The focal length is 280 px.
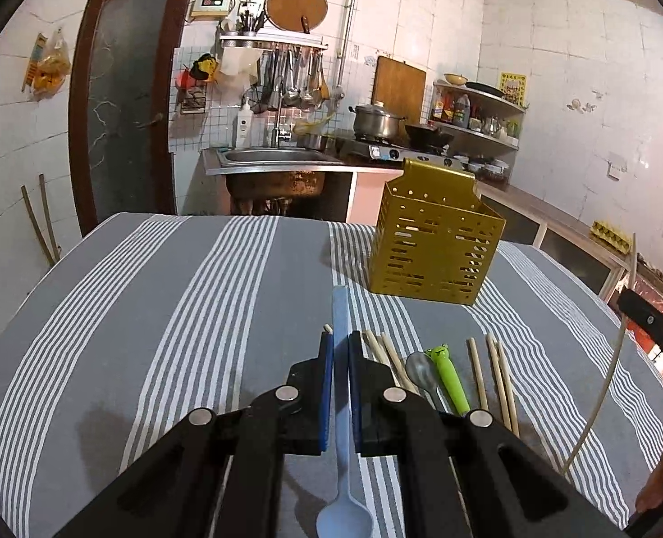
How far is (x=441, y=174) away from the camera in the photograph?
0.343m

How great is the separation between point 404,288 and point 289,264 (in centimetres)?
15.9

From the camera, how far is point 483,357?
0.869ft

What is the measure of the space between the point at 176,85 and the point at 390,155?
1.190 meters

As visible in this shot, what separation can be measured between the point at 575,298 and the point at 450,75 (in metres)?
1.935

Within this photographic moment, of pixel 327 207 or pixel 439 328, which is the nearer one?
pixel 439 328

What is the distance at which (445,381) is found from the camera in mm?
229

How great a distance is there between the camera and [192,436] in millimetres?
52

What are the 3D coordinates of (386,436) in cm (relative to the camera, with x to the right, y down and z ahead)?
(1.4, 4.2, 6.0)

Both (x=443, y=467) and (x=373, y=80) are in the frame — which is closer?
(x=443, y=467)

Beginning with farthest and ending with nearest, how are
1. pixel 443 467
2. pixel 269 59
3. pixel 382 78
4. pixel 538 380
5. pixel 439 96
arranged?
pixel 439 96 > pixel 382 78 > pixel 269 59 > pixel 538 380 > pixel 443 467

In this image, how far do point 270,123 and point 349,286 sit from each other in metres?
1.353

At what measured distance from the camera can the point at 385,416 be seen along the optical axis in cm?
6.7

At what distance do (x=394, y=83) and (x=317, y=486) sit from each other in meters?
2.028

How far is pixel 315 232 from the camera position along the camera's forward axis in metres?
0.467

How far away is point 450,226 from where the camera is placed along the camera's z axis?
0.991ft

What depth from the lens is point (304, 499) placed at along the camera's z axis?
137 mm

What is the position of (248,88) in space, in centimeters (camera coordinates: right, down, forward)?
(-45.0, -96.4, 120.9)

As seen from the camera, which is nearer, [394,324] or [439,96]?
[394,324]

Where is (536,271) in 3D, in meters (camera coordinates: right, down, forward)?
(0.420, 0.004, 0.460)

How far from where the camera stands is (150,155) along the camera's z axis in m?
1.189

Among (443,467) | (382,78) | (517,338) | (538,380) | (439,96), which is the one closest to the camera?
(443,467)

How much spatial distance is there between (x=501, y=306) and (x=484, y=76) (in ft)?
8.016
